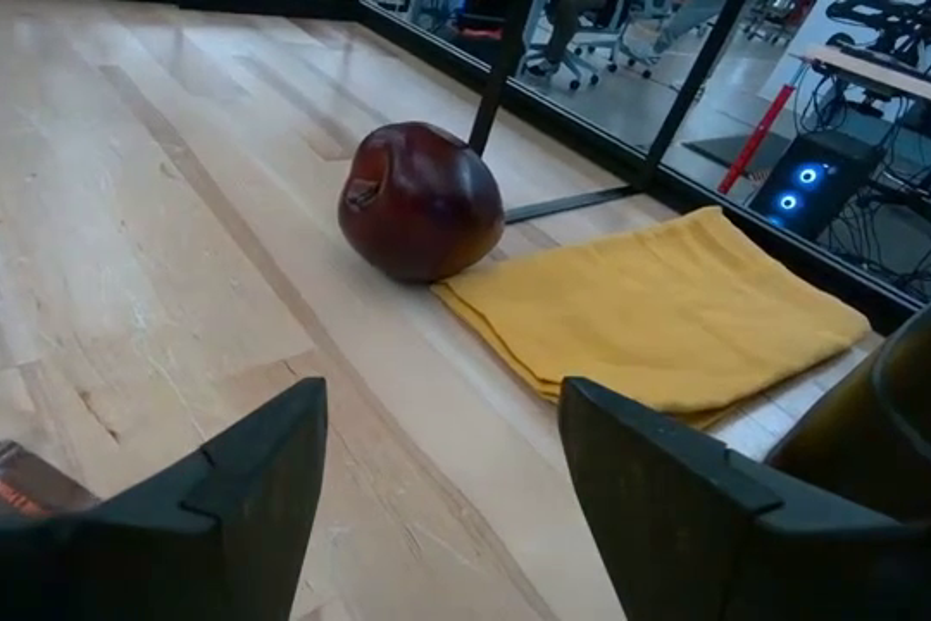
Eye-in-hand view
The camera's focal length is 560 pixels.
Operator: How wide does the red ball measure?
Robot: roughly 2.9 inches
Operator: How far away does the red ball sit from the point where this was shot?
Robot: roughly 9.0 inches
